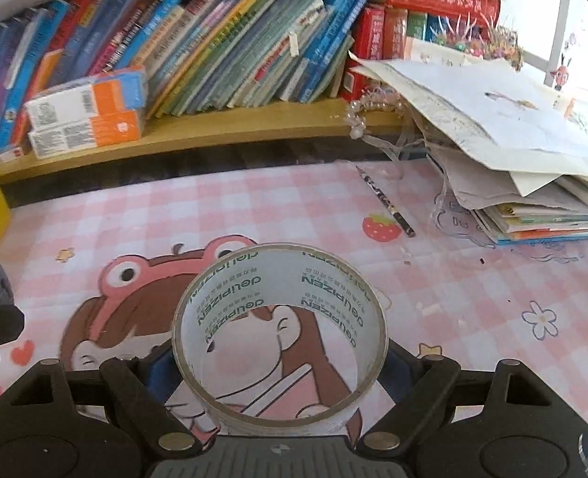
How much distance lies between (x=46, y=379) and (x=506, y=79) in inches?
20.65

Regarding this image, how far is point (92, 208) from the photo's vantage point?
339 mm

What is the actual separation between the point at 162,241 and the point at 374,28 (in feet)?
1.204

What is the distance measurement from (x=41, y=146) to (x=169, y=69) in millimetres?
186

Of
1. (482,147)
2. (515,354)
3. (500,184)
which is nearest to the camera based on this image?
(482,147)

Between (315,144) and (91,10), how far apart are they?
0.347m

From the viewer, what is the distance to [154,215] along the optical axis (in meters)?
0.332

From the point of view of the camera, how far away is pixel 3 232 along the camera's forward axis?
30.6 cm

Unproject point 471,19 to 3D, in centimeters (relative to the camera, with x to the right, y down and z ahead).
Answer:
(27.7, -34.2, 41.0)

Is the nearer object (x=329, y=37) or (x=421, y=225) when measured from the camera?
(x=421, y=225)

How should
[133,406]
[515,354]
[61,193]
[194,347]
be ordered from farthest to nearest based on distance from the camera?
[61,193], [515,354], [194,347], [133,406]

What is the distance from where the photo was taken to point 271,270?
0.491ft

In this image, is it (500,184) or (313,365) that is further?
(500,184)

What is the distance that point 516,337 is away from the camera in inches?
9.37

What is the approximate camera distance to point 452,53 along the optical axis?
0.399 m

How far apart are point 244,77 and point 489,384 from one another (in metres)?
0.428

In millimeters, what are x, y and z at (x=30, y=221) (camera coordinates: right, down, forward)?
(-305, -25, 322)

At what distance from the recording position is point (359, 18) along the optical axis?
1.273 ft

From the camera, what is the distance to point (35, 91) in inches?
12.97

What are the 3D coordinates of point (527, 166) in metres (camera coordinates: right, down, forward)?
(0.163, -0.052, 0.201)

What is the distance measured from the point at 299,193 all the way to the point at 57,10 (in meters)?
0.382

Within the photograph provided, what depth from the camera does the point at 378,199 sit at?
0.366 m

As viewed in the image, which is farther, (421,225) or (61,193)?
(61,193)
